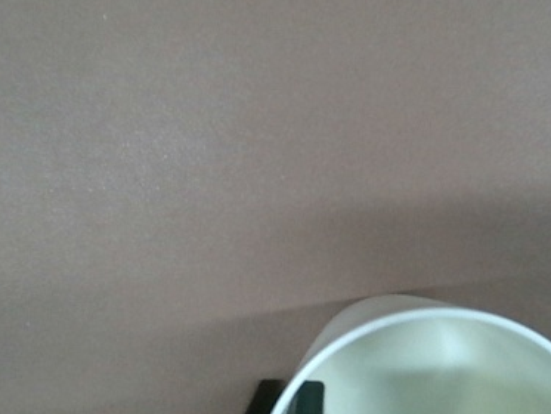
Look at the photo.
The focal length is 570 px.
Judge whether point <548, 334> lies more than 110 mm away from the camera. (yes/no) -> yes
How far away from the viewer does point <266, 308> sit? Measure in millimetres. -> 197
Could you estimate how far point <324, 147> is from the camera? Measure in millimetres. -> 195
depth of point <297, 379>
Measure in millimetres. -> 132
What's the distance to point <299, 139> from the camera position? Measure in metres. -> 0.196
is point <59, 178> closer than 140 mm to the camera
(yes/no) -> no
